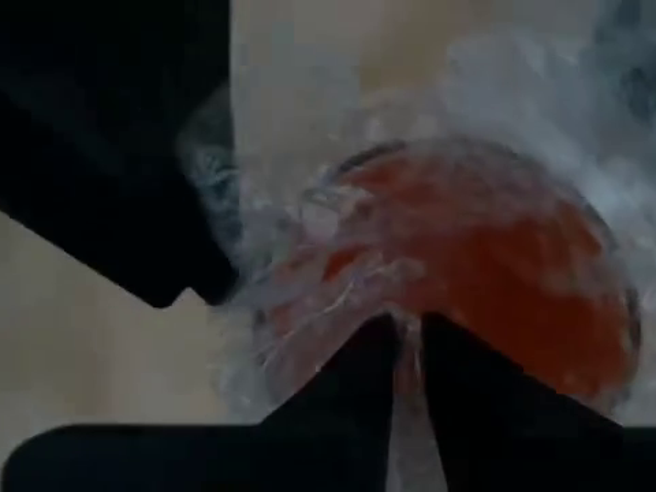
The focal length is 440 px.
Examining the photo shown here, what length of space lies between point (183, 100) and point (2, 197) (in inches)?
1.68

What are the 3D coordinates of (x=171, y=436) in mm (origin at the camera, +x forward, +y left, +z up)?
(34, 12, -14)

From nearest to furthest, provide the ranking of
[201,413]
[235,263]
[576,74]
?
[235,263], [576,74], [201,413]

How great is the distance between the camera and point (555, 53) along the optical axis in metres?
0.19

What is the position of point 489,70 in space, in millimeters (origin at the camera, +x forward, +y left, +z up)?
(198, -75, 81)

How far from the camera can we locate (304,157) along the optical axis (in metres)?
0.22

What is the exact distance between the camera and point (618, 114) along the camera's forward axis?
0.590 ft

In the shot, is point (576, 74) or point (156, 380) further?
point (156, 380)

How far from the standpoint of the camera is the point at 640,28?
6.95 inches

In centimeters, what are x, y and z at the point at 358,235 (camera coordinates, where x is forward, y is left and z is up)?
(11.8, -0.8, 0.3)

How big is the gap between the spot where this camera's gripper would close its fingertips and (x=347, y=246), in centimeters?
2.5

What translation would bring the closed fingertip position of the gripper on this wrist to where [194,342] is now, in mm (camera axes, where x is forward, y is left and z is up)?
(131, 89, -32)

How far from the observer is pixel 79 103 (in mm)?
73

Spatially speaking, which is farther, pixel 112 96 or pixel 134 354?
pixel 134 354

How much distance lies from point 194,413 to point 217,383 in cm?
2.2

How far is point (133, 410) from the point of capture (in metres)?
0.25

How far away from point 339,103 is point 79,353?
20.1cm

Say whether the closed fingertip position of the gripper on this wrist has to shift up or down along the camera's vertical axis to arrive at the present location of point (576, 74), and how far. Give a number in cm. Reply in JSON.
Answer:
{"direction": "up", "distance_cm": 9.4}

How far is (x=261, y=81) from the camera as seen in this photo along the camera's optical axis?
0.23 meters

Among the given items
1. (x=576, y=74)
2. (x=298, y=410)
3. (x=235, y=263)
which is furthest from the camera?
(x=576, y=74)

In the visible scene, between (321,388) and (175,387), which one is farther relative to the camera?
(175,387)

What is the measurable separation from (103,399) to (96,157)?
8.75 inches

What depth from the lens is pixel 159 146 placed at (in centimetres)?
8.3

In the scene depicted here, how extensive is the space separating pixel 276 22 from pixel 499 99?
12.0 centimetres

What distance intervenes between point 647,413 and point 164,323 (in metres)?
0.23

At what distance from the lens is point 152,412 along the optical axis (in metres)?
0.24

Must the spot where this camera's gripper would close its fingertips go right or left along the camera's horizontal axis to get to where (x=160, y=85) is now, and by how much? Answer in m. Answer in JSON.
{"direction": "left", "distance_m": 0.049}
